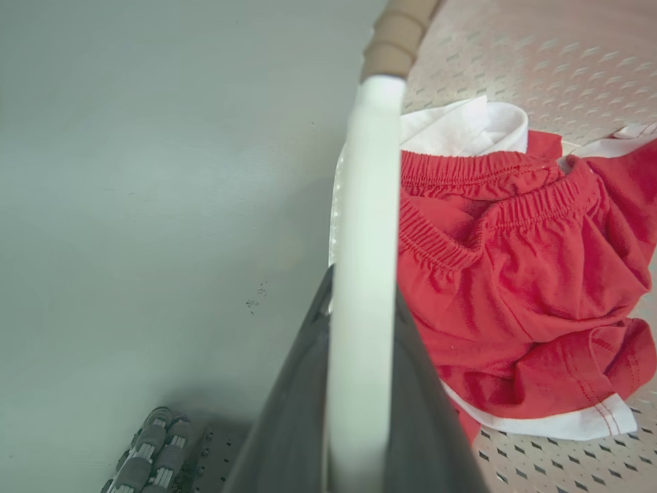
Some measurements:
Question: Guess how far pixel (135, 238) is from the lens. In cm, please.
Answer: 34.2 cm

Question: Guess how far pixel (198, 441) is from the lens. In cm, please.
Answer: 35.1 cm

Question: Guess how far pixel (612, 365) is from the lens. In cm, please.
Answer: 19.7 cm

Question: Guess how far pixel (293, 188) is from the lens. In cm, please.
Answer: 36.8 cm

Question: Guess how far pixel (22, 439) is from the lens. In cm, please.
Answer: 34.9 cm

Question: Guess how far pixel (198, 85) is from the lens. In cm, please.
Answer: 33.3 cm

